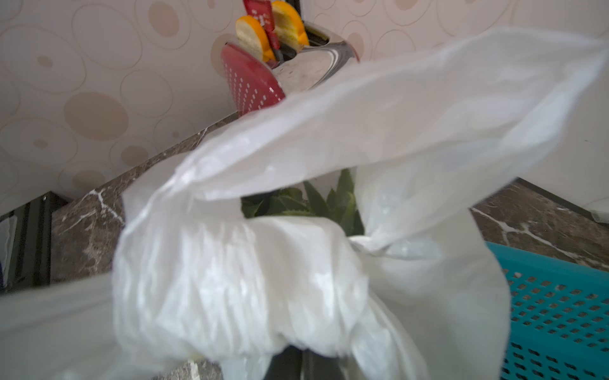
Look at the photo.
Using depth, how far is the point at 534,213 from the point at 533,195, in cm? 3.7
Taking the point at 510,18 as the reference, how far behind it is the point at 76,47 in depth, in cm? 9.6
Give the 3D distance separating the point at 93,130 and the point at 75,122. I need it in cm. 3.0
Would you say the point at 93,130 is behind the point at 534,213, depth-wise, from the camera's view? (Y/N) Y.
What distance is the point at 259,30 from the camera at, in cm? 30.7
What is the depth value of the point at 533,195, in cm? 34.7
